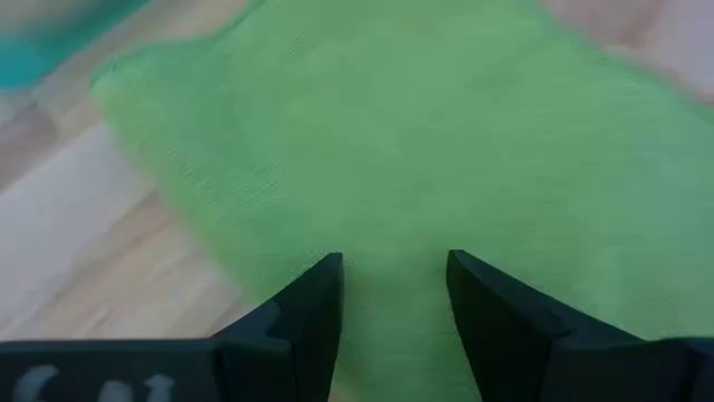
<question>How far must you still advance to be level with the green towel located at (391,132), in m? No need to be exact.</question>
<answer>0.04 m</answer>
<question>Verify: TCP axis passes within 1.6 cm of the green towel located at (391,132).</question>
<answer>no</answer>
